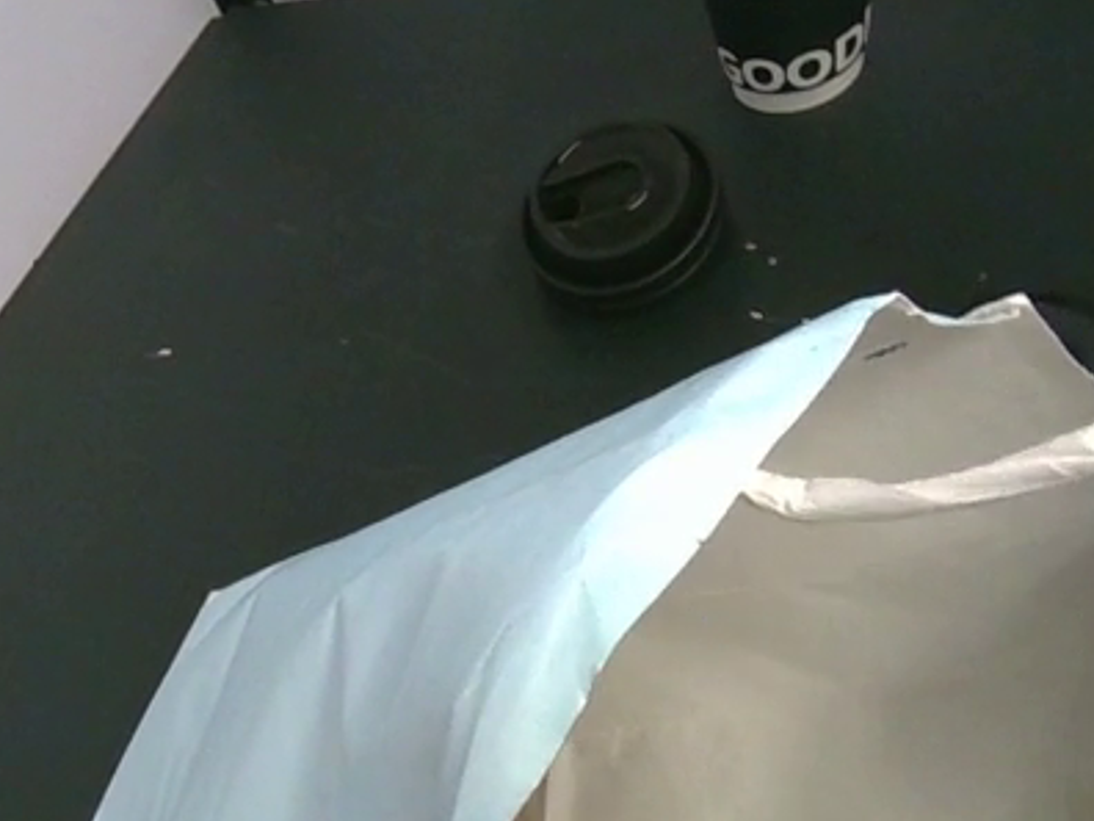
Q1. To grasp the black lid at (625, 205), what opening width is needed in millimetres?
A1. 82 millimeters.

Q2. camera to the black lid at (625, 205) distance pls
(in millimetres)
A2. 458 millimeters.

